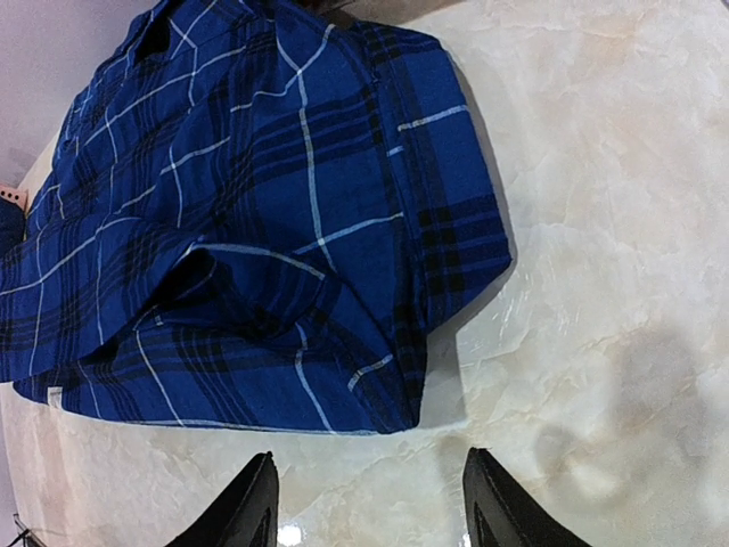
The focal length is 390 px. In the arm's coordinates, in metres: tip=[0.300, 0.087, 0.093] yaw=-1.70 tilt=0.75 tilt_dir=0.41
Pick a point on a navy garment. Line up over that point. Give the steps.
Navy garment: pixel (264, 211)
Where the gripper would land: (450, 416)
Offset right in the picture ≈ -0.090 m
Offset up in the picture ≈ 0.107 m
Picture right, in the arm's axes = (cos(yaw), sin(yaw)) = (cos(-1.70), sin(-1.70)) = (-0.129, -0.992)
Picture up, in the arm's axes = (-sin(yaw), cos(yaw)) = (0.992, -0.129)
Move = offset right * picture right + offset up * picture up = -0.090 * (-0.129, -0.992) + 0.107 * (0.992, -0.129) = (0.118, 0.075) m
New position = tip + move = (0.300, 0.087) + (0.118, 0.075) = (0.418, 0.162) m
Distance to move = sqrt(0.118^2 + 0.075^2) = 0.140 m
Lined up before moving (within 0.02 m)? 0.140 >= 0.02, so no
